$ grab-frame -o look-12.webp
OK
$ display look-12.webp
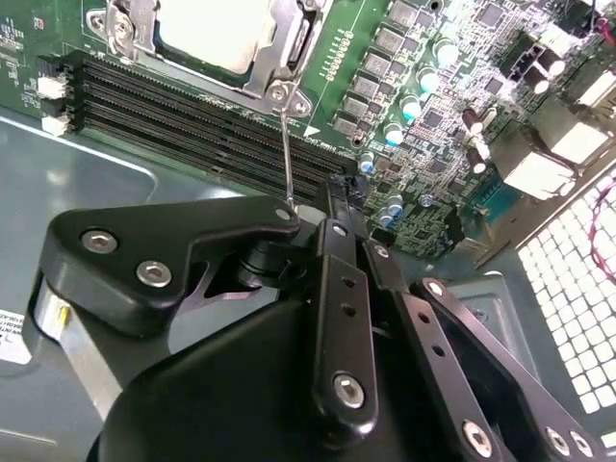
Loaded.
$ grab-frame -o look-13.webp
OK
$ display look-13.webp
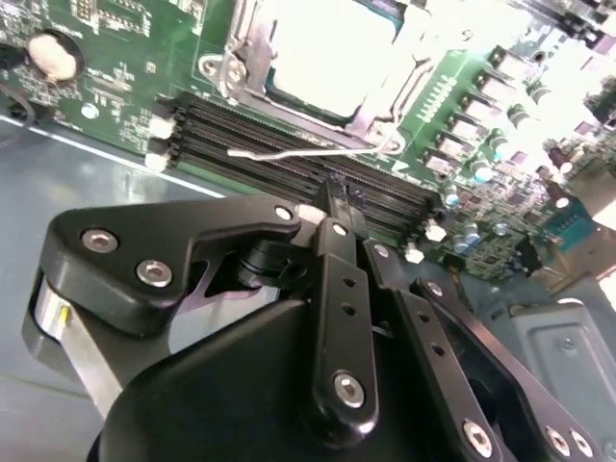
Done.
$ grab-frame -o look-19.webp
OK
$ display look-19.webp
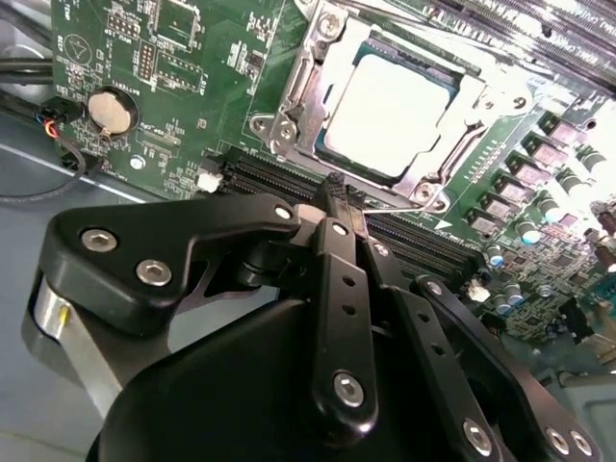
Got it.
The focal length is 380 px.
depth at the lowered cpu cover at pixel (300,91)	157 mm
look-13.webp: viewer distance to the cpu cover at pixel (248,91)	170 mm
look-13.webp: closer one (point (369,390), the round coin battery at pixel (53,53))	point (369,390)
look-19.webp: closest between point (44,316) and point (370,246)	point (44,316)
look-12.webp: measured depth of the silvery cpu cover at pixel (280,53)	158 mm
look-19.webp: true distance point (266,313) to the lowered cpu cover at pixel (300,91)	106 mm
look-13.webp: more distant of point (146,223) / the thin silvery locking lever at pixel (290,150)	the thin silvery locking lever at pixel (290,150)
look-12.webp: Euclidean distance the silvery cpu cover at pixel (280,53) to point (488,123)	98 mm
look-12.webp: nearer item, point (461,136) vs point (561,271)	point (561,271)
